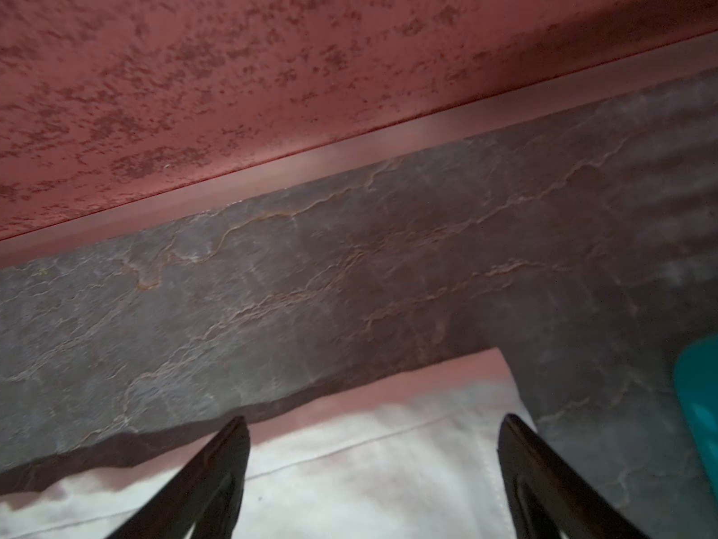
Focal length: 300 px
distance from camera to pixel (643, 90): 5.4 in
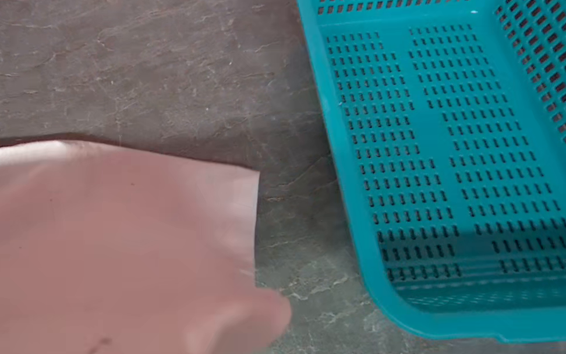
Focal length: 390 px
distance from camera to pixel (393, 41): 18.1 in
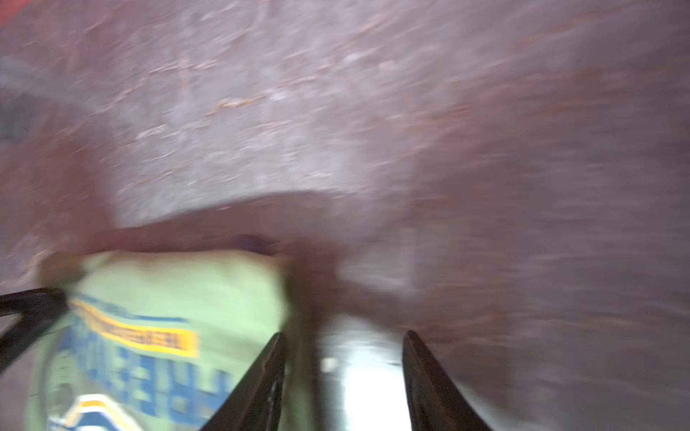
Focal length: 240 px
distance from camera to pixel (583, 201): 3.1 in
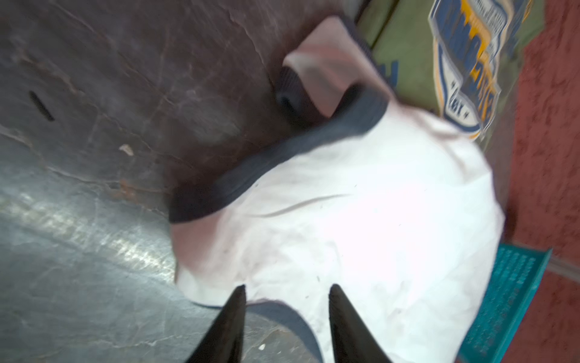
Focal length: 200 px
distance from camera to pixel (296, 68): 4.7 in
